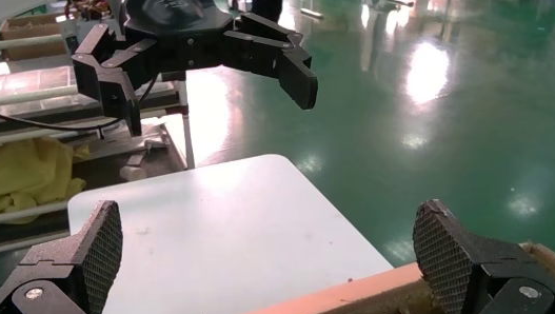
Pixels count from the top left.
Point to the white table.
228,236
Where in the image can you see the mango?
I'd need a view that shows the mango, and this one doesn't.
